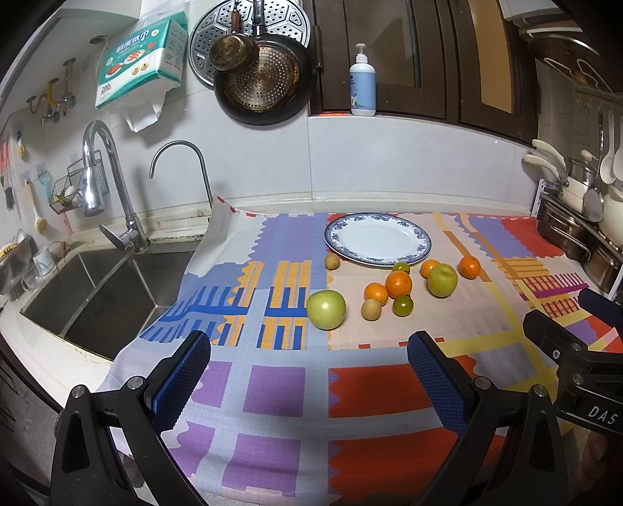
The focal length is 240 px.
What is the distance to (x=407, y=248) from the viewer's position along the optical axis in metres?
0.438

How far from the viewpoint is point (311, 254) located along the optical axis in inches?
17.54

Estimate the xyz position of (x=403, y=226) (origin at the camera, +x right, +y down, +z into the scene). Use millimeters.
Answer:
(214, -87, 508)

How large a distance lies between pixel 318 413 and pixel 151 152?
70.2 cm

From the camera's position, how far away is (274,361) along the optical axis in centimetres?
26.1

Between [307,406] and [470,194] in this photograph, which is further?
[470,194]

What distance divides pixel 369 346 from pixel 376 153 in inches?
17.10

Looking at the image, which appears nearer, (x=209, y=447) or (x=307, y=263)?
(x=209, y=447)

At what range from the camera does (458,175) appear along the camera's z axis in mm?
505

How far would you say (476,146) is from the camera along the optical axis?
17.71 inches

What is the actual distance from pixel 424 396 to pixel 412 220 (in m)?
0.430

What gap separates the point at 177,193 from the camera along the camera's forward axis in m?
0.576

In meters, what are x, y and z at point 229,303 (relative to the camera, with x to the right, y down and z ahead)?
(-0.120, 0.059, 0.347)

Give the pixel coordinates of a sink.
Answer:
[97,296]

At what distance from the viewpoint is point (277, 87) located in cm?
38.8

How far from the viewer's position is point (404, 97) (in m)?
0.464

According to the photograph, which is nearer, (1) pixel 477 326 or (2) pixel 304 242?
(1) pixel 477 326

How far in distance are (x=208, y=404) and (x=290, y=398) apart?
0.299 feet
